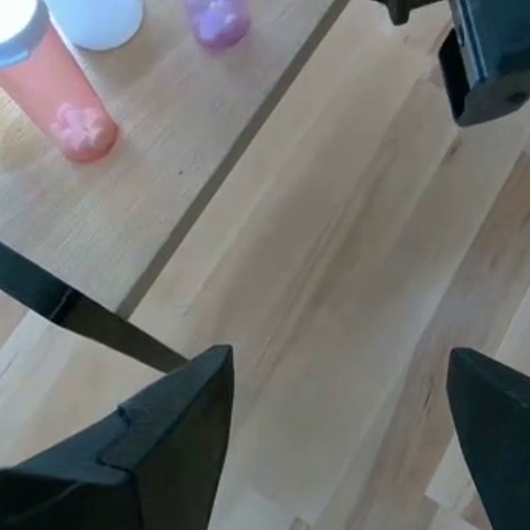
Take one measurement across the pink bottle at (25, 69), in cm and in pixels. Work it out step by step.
True size ≈ 2.2 cm
Opposite edges: (6, 90), (58, 36)
Apparent size = √((58 − 6)² + (90 − 36)²) = 75 px
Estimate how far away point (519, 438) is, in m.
0.078
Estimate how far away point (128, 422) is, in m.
0.070
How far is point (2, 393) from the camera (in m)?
0.312
